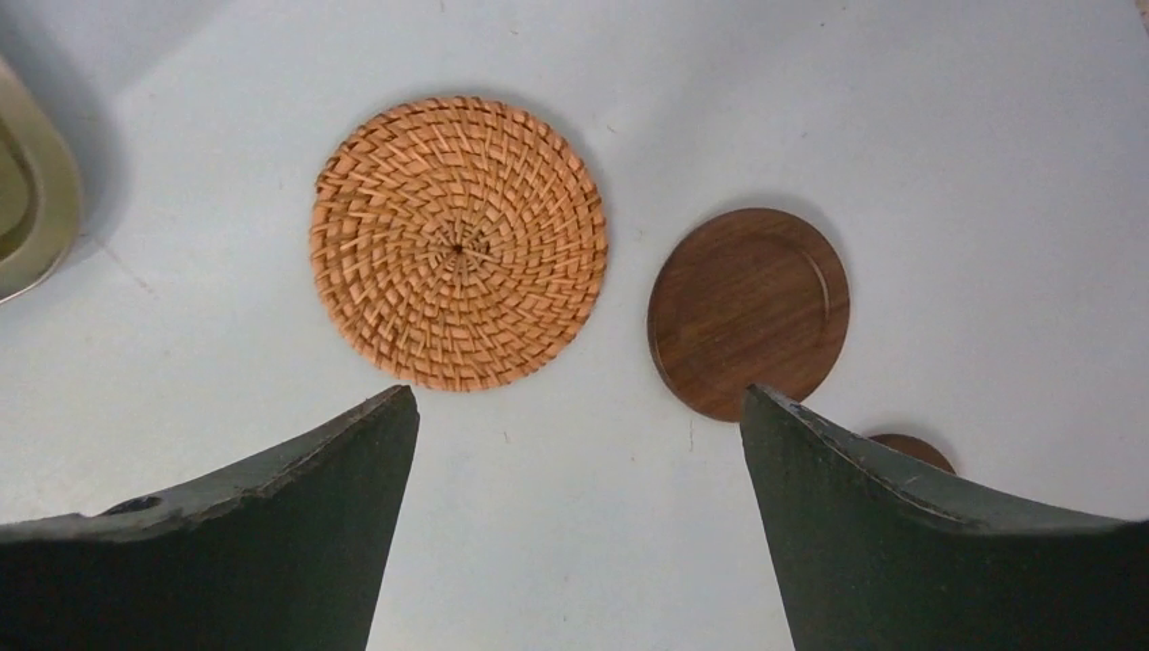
Query: I'd like to know the width of the woven coaster at (461,224). Measure in m.
Result: 0.107 m.
